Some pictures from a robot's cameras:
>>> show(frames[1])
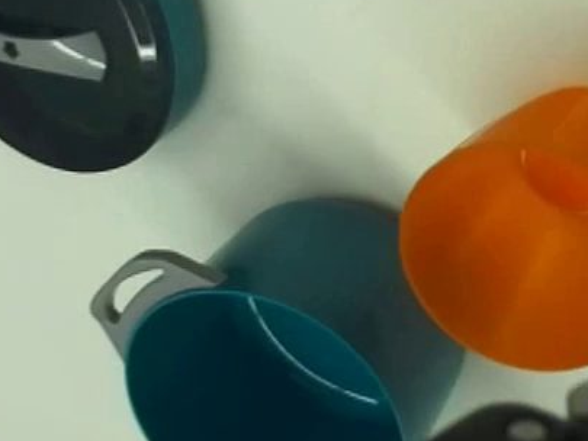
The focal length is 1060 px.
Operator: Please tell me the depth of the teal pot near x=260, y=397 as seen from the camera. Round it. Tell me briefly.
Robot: The depth is 45 centimeters.
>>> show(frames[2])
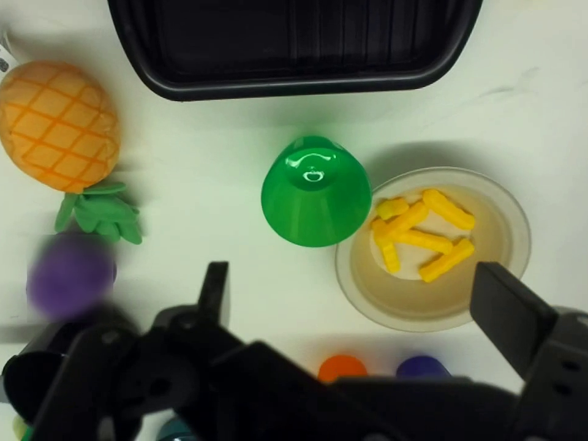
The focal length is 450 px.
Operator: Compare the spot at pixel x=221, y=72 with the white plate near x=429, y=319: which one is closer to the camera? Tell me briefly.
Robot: The spot at pixel x=221, y=72, it seems.
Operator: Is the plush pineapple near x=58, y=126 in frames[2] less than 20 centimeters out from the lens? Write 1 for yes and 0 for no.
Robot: 0
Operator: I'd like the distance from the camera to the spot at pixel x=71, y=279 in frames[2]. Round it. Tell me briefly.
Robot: Depth: 37 centimeters.
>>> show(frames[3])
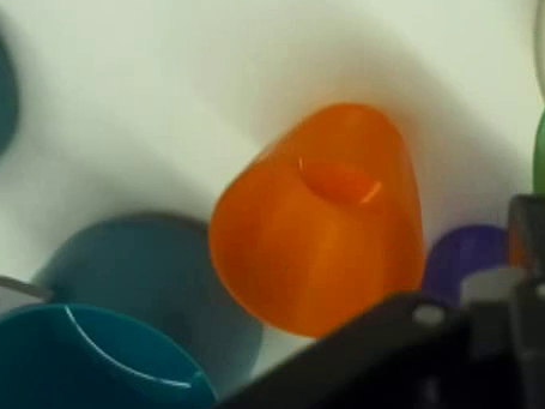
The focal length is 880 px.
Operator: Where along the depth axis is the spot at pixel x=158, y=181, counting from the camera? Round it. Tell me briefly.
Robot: The spot at pixel x=158, y=181 sits about 42 centimeters away.
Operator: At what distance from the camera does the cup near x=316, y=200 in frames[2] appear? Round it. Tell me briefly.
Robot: The cup near x=316, y=200 in frames[2] sits about 34 centimeters away.
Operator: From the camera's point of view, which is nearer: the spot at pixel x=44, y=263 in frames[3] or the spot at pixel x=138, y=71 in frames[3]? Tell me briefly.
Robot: The spot at pixel x=138, y=71 in frames[3] is the nearer one.
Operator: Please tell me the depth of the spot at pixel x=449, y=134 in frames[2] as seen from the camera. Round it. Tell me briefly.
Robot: Roughly 38 centimeters from the viewpoint.
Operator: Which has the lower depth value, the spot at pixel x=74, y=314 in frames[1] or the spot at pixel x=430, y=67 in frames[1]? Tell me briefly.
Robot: That's the spot at pixel x=430, y=67 in frames[1].
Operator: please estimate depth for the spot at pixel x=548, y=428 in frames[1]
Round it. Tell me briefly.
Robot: I'd say 12 centimeters.
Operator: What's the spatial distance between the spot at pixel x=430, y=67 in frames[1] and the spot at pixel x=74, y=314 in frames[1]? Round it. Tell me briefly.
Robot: About 24 centimeters, straight-line.
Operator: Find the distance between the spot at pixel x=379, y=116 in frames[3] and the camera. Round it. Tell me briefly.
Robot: It's roughly 37 centimeters from the lens.
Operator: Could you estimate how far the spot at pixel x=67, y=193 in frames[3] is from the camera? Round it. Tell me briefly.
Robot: It's roughly 43 centimeters from the lens.
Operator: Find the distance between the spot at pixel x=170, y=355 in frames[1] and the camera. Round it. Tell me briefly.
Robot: Looks like 43 centimeters.
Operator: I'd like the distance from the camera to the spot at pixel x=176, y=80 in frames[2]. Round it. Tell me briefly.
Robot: Its depth is about 33 centimeters.
